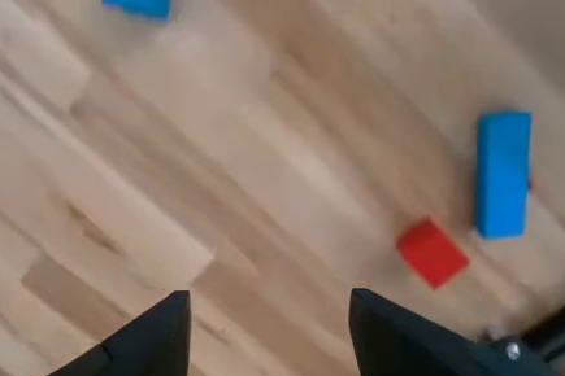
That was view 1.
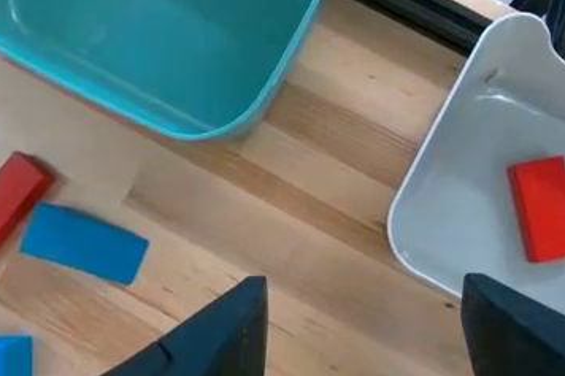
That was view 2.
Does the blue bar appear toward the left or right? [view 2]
left
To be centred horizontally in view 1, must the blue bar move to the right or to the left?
left
